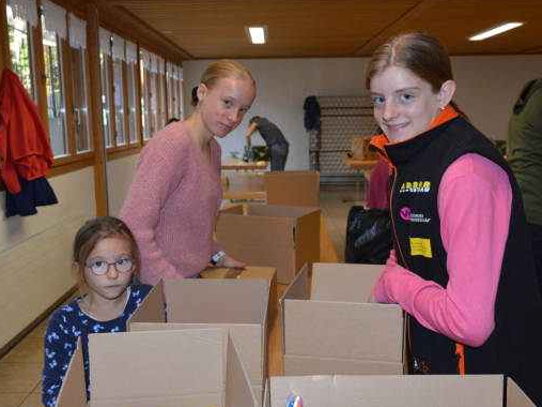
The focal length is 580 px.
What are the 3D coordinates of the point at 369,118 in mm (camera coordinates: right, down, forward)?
(2078, -1795, 12311)

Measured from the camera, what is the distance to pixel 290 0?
5.87m

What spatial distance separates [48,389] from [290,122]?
1130cm

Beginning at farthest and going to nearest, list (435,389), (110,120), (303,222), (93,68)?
(110,120)
(93,68)
(303,222)
(435,389)

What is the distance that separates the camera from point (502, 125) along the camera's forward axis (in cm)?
1238

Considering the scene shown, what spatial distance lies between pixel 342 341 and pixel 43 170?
3193 millimetres

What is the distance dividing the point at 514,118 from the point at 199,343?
2.17 metres

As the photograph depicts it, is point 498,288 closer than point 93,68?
Yes

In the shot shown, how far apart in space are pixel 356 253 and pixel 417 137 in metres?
2.07

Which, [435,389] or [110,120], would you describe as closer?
[435,389]

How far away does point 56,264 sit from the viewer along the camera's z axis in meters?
4.52

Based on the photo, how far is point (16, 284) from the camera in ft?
12.4

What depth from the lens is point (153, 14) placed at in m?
6.82

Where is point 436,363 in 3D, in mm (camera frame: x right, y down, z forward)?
(341, 329, 1190)

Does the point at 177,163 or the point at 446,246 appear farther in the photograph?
the point at 177,163

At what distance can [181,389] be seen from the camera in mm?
1084

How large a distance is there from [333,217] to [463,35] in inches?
141

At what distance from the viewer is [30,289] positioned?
157 inches

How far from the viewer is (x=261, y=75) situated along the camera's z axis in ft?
40.3

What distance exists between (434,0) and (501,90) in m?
7.08

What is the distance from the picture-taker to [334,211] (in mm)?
9185

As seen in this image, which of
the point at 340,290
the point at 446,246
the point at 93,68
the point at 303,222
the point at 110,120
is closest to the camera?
the point at 446,246

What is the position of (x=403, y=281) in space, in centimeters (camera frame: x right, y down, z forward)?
(27, 16, 118)
